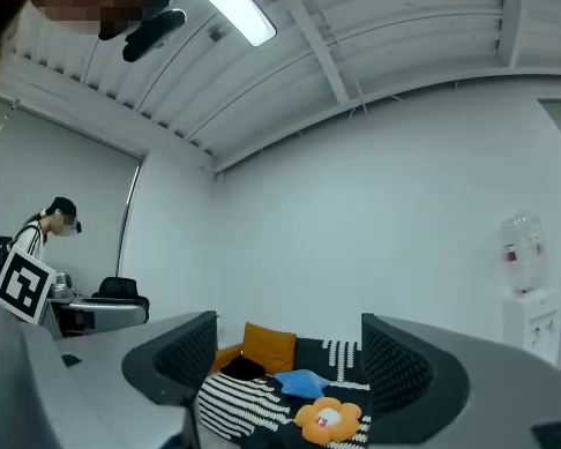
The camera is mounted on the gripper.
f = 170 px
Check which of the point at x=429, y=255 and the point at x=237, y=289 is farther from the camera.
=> point at x=237, y=289
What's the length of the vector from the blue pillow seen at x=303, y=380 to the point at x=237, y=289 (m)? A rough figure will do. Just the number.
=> 1.2
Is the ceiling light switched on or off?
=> The ceiling light is switched on.
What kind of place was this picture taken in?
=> It was taken indoors, in a room with plain white walls and a white beamed ceiling.
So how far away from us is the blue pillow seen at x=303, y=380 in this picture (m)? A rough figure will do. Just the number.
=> 0.9
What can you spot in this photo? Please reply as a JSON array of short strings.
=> ["person in a dark cap", "black and white square marker", "ceiling light", "water dispenser with a clear bottle", "flower-shaped cushion", "star-shaped cushion", "square cushion", "black cushion", "black and white patterned blanket", "gripper jaws with black textured pads"]
